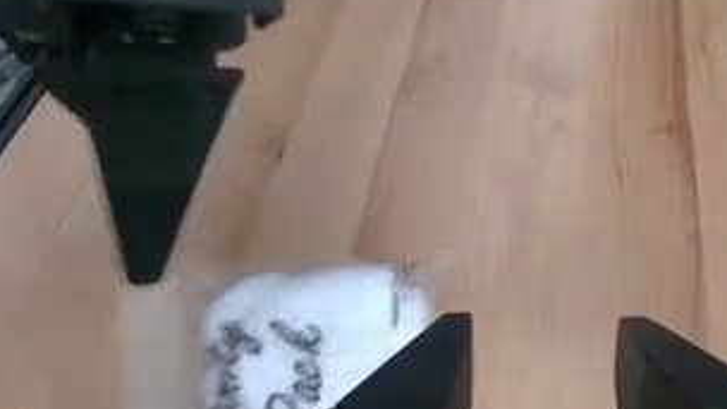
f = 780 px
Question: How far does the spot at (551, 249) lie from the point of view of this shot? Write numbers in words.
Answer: thirty centimetres

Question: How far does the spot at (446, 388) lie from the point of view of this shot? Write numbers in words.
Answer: eight centimetres

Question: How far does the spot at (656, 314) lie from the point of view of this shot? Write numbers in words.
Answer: twenty-seven centimetres

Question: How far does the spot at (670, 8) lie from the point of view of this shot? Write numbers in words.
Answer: thirty-eight centimetres

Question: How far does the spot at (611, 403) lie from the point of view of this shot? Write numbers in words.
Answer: twenty-five centimetres

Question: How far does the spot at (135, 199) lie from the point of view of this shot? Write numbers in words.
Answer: twenty-seven centimetres

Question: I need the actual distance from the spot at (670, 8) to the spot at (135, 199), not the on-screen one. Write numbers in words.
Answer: twenty-eight centimetres

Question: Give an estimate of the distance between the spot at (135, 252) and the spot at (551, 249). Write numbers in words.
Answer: fifteen centimetres

